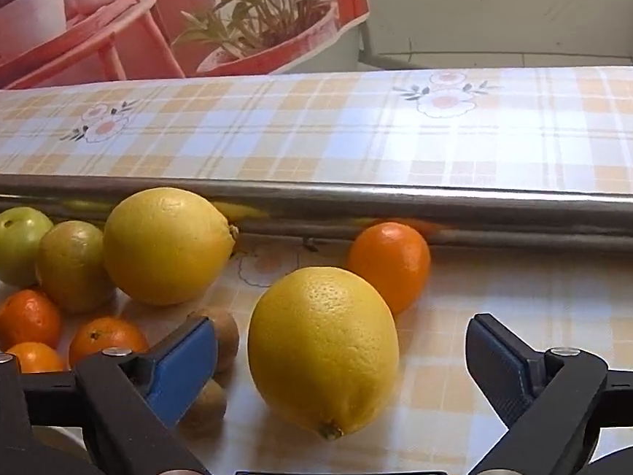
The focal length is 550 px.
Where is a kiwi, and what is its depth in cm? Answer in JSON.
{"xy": [214, 408], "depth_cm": 20.1}
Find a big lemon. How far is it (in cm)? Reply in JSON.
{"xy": [323, 340], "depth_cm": 17.7}
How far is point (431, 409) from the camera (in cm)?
20.1
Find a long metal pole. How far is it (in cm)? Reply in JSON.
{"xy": [323, 211], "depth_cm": 26.3}
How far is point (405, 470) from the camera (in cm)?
18.3
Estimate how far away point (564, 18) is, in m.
1.23
